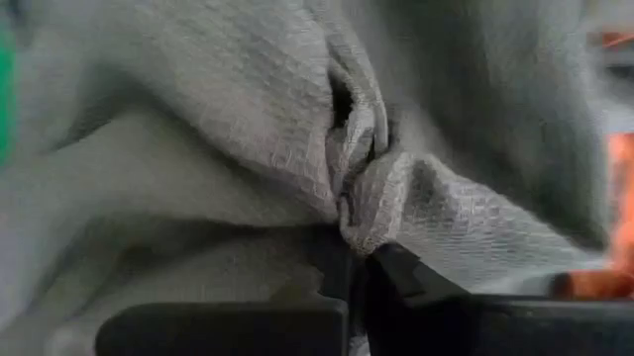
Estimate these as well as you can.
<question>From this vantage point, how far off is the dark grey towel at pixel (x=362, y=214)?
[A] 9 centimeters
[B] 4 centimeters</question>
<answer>A</answer>
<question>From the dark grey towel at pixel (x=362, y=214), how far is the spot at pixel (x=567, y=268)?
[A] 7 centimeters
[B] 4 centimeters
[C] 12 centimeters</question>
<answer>A</answer>
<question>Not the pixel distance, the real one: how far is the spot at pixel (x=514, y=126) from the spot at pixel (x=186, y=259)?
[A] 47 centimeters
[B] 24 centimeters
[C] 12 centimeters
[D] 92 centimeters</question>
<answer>C</answer>
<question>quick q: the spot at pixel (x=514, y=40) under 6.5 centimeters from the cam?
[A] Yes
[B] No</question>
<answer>B</answer>
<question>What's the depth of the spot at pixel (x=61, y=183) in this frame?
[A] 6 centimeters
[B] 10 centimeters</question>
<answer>B</answer>
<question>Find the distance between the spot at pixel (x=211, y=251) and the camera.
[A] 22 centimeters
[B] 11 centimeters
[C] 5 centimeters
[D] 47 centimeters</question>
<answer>B</answer>
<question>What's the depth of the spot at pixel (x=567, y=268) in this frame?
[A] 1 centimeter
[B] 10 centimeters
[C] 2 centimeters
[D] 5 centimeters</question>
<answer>B</answer>
